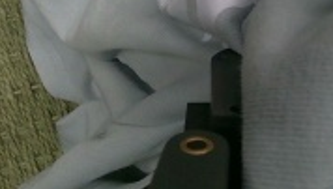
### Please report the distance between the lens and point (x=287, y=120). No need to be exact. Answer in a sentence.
Point (x=287, y=120) is at a depth of 7 cm.

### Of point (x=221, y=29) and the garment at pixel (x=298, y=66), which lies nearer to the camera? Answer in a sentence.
Of point (x=221, y=29) and the garment at pixel (x=298, y=66), nearest the camera position is the garment at pixel (x=298, y=66).

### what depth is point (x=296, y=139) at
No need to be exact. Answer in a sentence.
The picture puts point (x=296, y=139) at a depth of 7 cm.

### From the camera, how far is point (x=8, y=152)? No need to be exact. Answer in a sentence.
Measured from the camera, point (x=8, y=152) is 29 cm away.

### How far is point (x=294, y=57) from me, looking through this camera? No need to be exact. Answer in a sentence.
Point (x=294, y=57) has a depth from the camera of 7 cm.

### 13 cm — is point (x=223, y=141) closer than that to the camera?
Yes

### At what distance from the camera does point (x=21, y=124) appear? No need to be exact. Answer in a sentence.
The picture puts point (x=21, y=124) at a depth of 28 cm.

